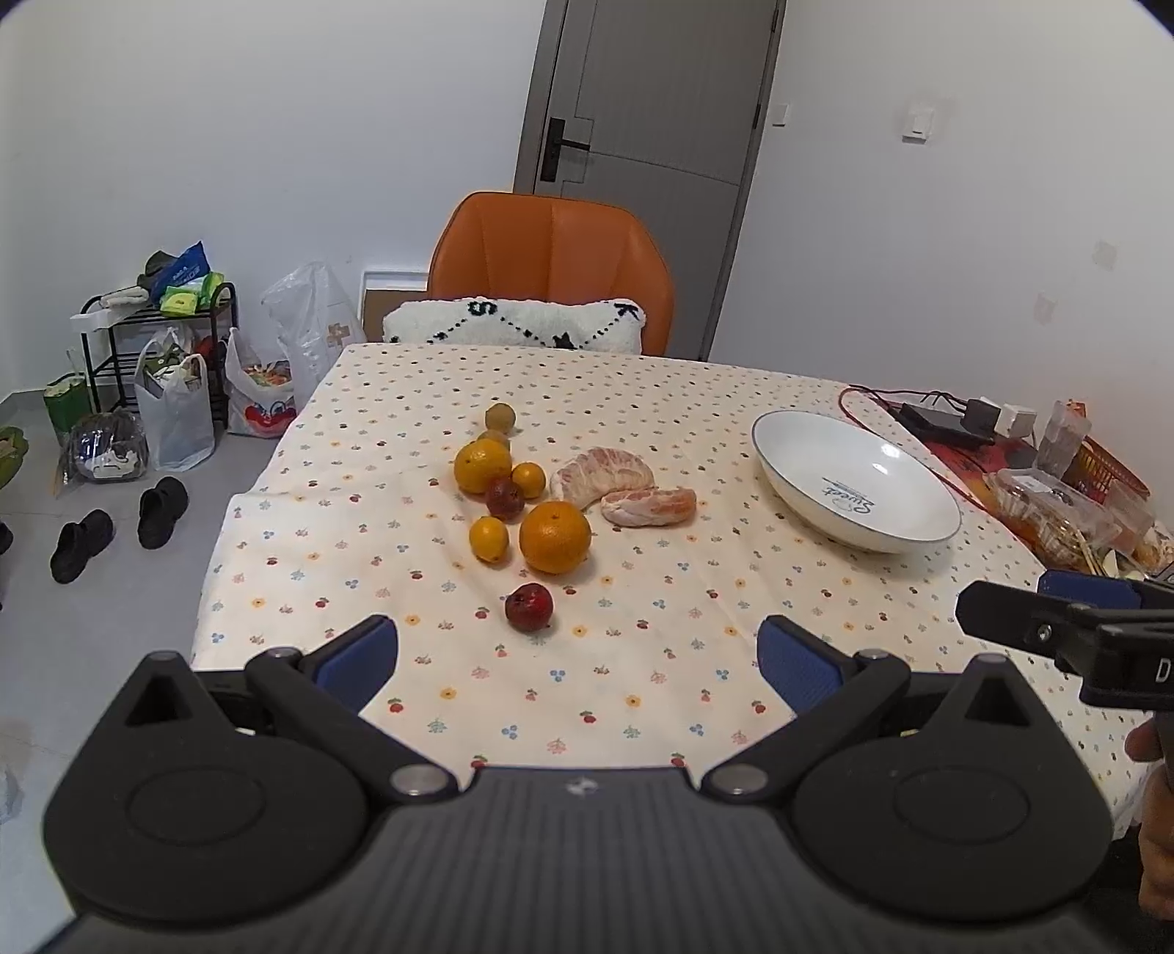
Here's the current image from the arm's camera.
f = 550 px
Input: Seen from the wrist camera, is moving the white bowl at [853, 485] toward the flowered cloth at [356, 518] a move to the right or to the left?
Output: left
Input: Depth from the camera, the dark red fruit at [532, 604] as reference: is the white bowl at [853, 485] farther or closer?
Output: farther
Input: Estimate the width of the dark red fruit at [532, 604]: is it below 4 cm? Return a boolean.
Output: true
Input: The white bowl at [853, 485] is where the dark red fruit at [532, 604] has to end up. Which way does it move, left or right?
Output: right
